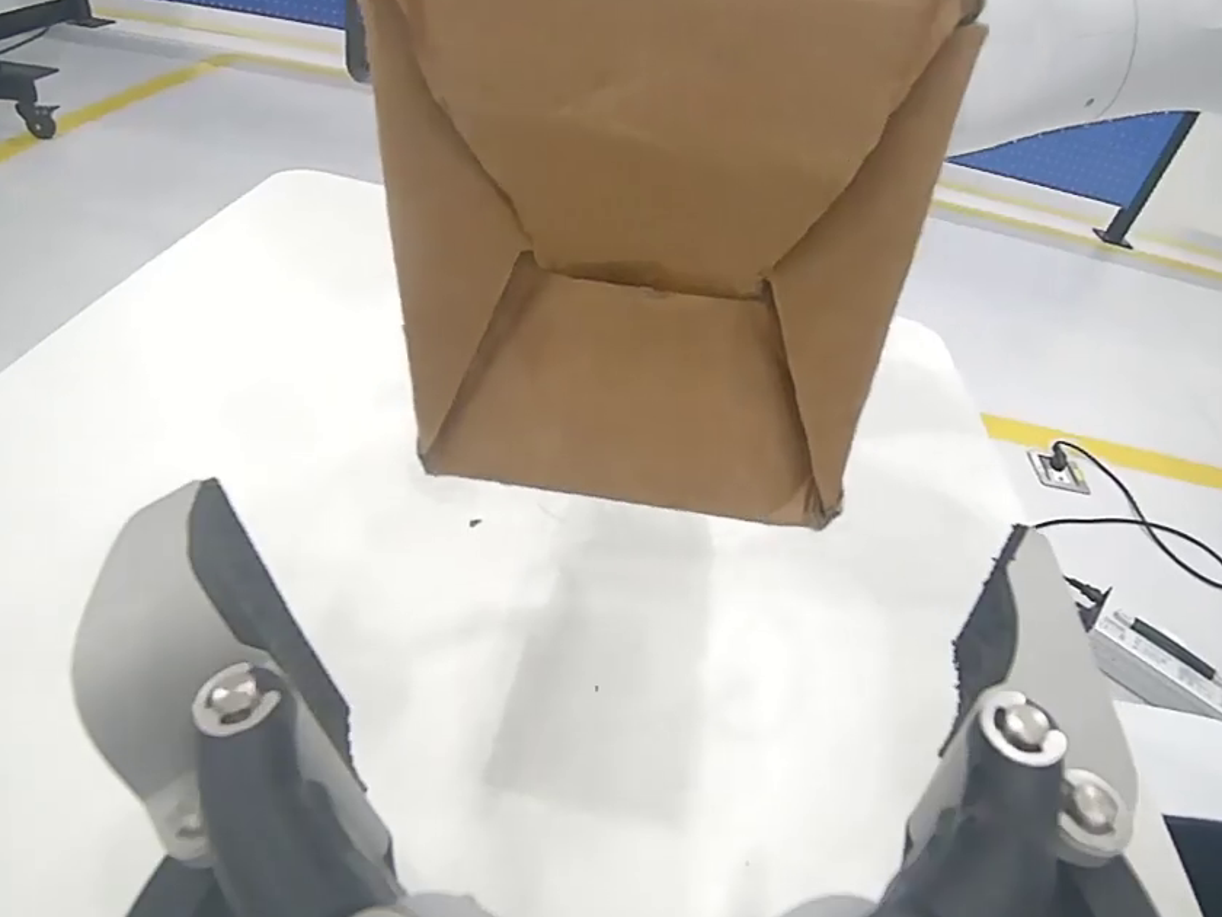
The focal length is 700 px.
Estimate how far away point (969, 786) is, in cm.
7.3
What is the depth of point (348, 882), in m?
0.063
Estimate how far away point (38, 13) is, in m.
2.490
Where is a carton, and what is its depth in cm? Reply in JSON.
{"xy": [656, 226], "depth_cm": 10.3}
